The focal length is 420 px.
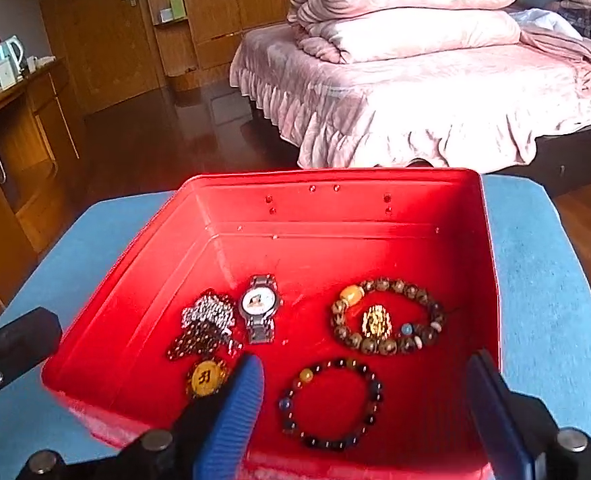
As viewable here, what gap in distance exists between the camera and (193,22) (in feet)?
9.640

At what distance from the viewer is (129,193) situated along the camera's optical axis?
6.200 feet

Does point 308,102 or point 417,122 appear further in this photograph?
point 308,102

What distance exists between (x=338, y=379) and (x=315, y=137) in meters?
0.956

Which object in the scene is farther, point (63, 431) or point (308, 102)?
point (308, 102)

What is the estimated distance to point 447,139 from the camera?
0.913 m

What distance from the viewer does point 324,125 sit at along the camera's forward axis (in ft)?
3.459

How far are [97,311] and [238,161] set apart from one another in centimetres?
172.4

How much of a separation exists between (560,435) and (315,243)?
30.5cm

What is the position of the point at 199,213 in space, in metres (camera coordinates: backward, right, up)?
(-0.378, -0.090, 0.025)

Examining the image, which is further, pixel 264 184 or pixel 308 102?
pixel 308 102

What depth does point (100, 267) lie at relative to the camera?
1.346 feet

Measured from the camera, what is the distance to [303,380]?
0.814ft

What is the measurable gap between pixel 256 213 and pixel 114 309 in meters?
0.155

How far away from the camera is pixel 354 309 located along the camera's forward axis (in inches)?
11.34

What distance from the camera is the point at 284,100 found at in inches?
54.02

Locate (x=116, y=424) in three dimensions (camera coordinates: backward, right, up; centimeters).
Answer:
(-18.8, -9.8, -9.4)

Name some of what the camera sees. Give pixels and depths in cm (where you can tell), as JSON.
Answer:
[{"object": "dark bead bracelet", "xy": [331, 404]}, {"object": "silver watch", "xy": [260, 311], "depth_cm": 28.5}, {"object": "gold pendant", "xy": [207, 377], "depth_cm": 26.0}, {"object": "gold charm", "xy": [375, 321], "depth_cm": 26.9}, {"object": "red tray", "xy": [482, 247]}]
